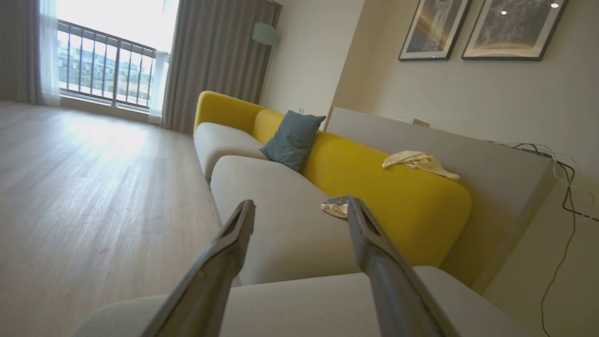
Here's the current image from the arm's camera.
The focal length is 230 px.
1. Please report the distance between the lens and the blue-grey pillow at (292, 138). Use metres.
1.56 meters
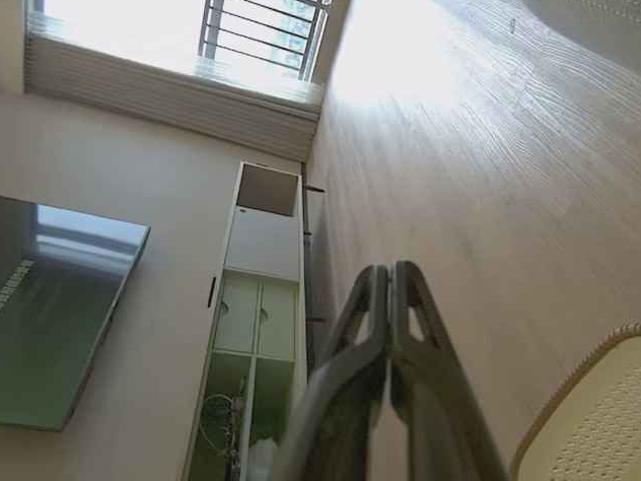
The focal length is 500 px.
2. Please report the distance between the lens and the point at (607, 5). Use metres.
0.24 meters
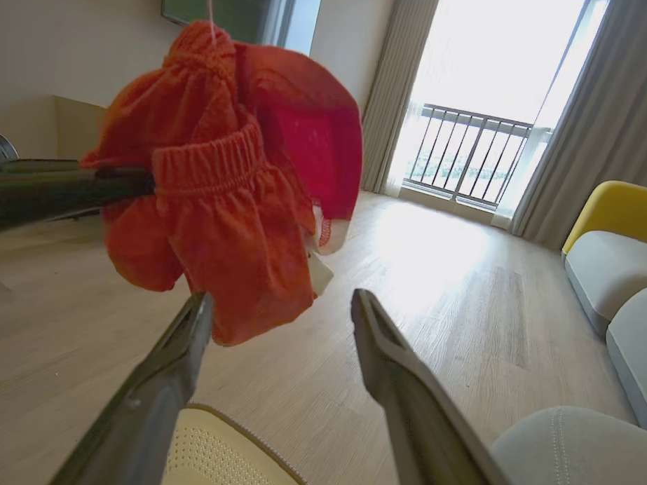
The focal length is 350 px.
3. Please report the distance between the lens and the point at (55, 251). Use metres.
1.08 meters
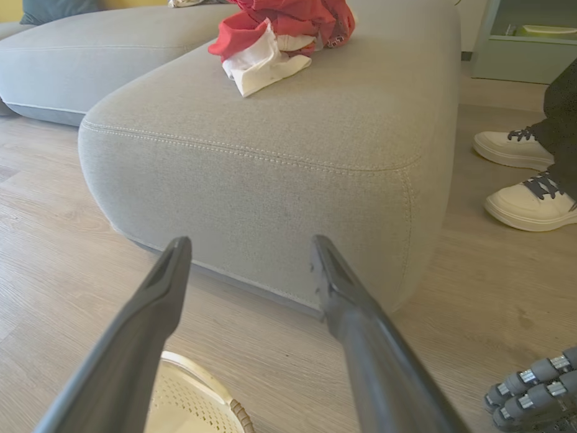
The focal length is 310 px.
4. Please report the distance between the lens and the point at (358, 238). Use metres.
0.34 meters
